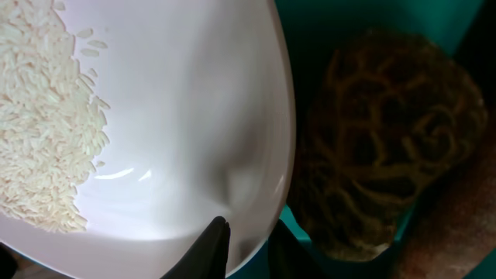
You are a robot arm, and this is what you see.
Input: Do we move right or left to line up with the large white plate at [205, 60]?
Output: left
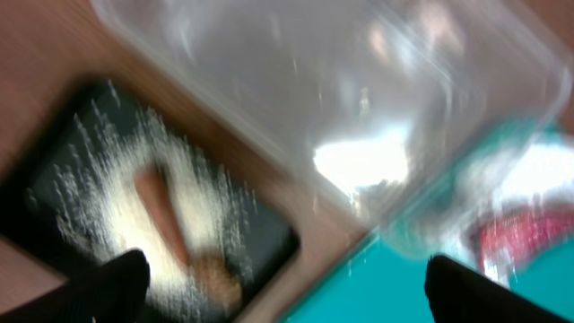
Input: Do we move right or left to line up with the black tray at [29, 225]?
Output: left
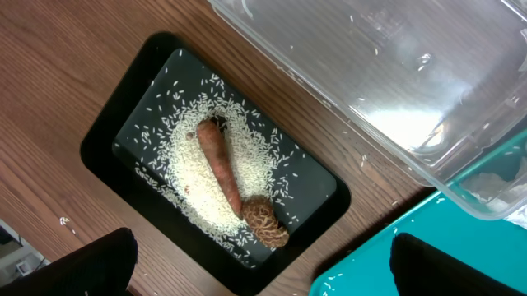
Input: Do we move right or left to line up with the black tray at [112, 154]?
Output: left
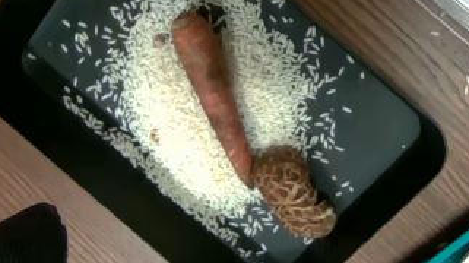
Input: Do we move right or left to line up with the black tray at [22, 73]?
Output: left
